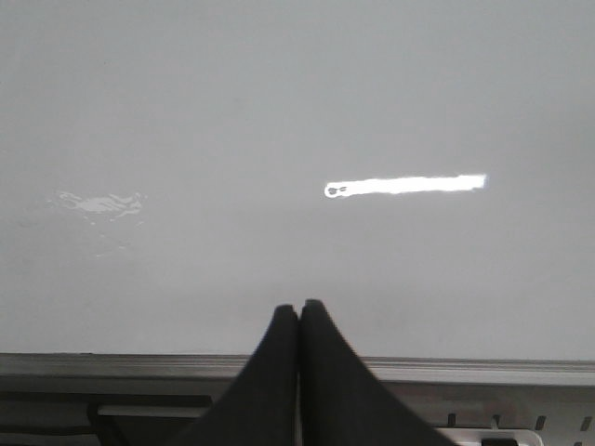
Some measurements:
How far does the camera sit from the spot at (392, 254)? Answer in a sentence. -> From the viewpoint of this photo, the spot at (392, 254) is 35.1 cm away.
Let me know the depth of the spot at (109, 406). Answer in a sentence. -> The estimated depth of the spot at (109, 406) from the camera is 49.2 cm.
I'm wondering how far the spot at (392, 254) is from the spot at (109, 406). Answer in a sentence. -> The real-world distance between the spot at (109, 406) and the spot at (392, 254) is approximately 35.7 cm.
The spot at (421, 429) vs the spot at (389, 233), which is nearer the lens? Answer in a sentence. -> Between the spot at (421, 429) and the spot at (389, 233), the one that comes first in depth is the spot at (421, 429).
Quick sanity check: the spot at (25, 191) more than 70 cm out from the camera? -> no
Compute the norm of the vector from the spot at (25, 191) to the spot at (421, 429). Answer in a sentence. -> The 3D distance between the spot at (25, 191) and the spot at (421, 429) comes to 42.1 cm.
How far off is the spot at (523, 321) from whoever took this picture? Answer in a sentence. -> As far as I can tell, the spot at (523, 321) is 34.1 cm from the camera.
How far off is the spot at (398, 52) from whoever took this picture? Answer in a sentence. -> The estimated depth of the spot at (398, 52) from the camera is 33.8 cm.
